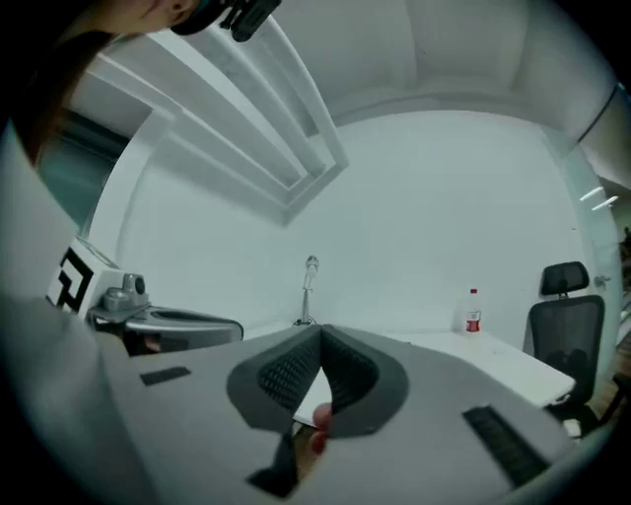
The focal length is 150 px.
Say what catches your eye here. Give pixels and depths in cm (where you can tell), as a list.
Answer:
- black office chair (566, 324)
- red-labelled bottle (474, 310)
- grey desk lamp (312, 269): 62.3 cm

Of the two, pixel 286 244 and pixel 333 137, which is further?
pixel 286 244

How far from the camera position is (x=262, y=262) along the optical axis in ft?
3.00

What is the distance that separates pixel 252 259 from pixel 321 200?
619mm

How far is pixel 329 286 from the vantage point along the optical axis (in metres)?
0.89

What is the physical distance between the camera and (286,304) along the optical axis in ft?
3.29

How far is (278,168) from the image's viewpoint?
3.394 ft

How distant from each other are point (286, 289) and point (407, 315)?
0.78m

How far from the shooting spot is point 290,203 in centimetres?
116.5

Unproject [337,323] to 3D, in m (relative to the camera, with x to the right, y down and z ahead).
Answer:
(0.113, 0.424, 0.824)

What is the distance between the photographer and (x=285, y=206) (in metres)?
1.16

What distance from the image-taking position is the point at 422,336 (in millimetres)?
574

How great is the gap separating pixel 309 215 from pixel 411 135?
3.218ft

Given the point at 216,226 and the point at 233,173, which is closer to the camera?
the point at 216,226

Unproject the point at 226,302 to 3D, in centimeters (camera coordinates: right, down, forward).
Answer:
(-46.9, 26.0, 66.6)

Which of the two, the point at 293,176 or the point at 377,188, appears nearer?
the point at 377,188

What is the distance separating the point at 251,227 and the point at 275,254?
25.7 centimetres

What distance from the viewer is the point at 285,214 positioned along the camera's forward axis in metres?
1.16
